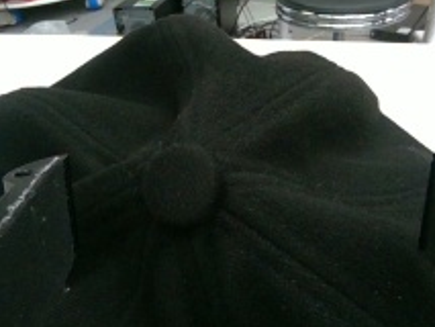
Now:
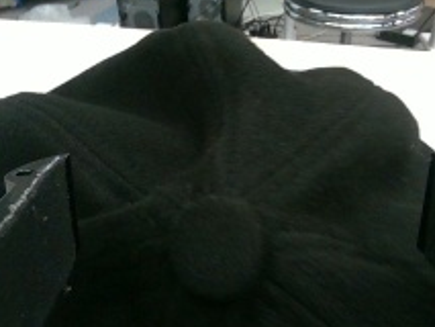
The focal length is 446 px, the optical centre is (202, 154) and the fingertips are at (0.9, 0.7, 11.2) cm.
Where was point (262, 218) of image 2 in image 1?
[216, 160]
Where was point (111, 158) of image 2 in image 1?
[100, 134]
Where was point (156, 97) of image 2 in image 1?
[139, 83]
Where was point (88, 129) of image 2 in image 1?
[80, 112]
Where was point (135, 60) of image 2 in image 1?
[121, 53]
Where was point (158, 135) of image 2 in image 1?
[140, 113]
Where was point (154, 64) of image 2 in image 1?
[136, 54]
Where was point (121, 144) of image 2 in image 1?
[108, 122]
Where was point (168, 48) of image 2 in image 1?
[148, 39]
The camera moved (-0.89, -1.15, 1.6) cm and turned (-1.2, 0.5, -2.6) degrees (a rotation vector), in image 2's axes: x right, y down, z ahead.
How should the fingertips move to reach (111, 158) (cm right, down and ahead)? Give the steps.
In image 1: (100, 134)
Lens distortion: small
With the camera's turn undone = (100, 134) rotated by (1.2, -0.5, 2.6) degrees = (97, 120)
Disparity in y = 120 − 158 = -38 px
Pixels from centre = 120 − 154 = -34 px
Depth = (focal length × move down − pixels from centre × move ahead) ÷ disparity = (446 × (-1.15) − (-34) × 1.6) ÷ (-38) = (-512.9 − (-54.4)) ÷ (-38) = -458.5 ÷ (-38) = 12.1 cm
Right of the camera = (x − centre x) × depth ÷ focal length = (111 − 202) × 12.1 ÷ 446 = -2.5 cm
Down from the camera = (y − centre y) × depth ÷ focal length = (158 − 154) × 12.1 ÷ 446 = 0.1 cm
From the fingertips = (right, down, depth) − fingertips = (-2.5, 0.1, 12.1) − (0.9, 0.7, 11.2) = (-3.4, -0.6, 0.9) cm
Between the fingers? maybe
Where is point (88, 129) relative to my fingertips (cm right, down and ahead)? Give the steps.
In image 1: (80, 112)
Lens distortion: small
With the camera's turn undone = (80, 112) rotated by (1.2, -0.5, 2.6) degrees = (78, 97)
Disparity in y = 97 − 129 = -32 px
Pixels from centre = 97 − 154 = -57 px
Depth = (focal length × move down − pixels from centre × move ahead) ÷ disparity = (446 × (-1.15) − (-57) × 1.6) ÷ (-32) = (-512.9 − (-91.2)) ÷ (-32) = -421.7 ÷ (-32) = 13.2 cm
Right of the camera = (x − centre x) × depth ÷ focal length = (88 − 202) × 13.2 ÷ 446 = -3.4 cm
Down from the camera = (y − centre y) × depth ÷ focal length = (129 − 154) × 13.2 ÷ 446 = -0.7 cm
From the fingertips = (right, down, depth) − fingertips = (-3.4, -0.7, 13.2) − (0.9, 0.7, 11.2) = (-4.3, -1.4, 2.0) cm
Between the fingers? no
